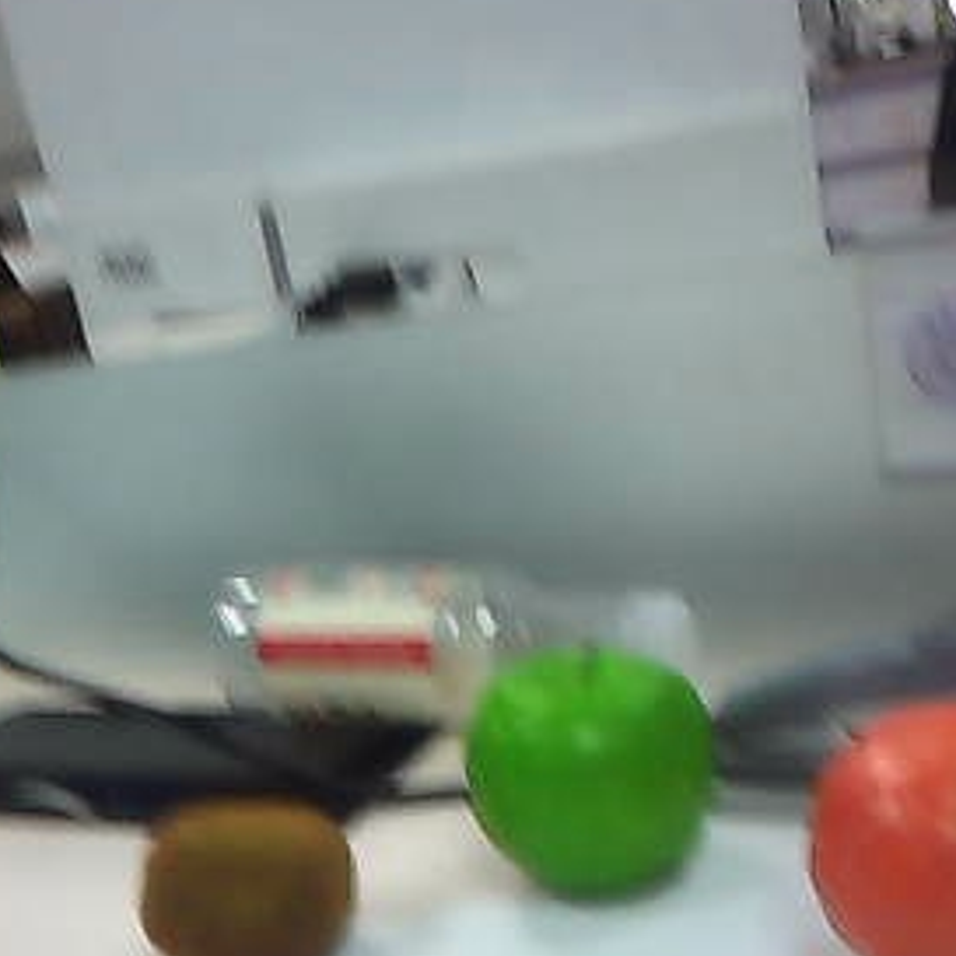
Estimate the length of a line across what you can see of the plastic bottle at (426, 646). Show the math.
Real size ≈ 20.5 cm
Edge pixels: (222, 646), (695, 646)
Size in pixels = 695 - 222 = 473 px
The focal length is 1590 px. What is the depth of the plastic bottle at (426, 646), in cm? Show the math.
Depth = focal length * real size / size in pixels = 1590 * 20.5 / 473 = 68.9 cm
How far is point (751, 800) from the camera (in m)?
0.556
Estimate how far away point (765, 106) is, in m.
0.687
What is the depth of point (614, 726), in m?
0.493
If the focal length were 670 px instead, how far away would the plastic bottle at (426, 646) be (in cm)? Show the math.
Depth = focal length * real size / size in pixels = 670 * 20.5 / 473 = 29.0 cm
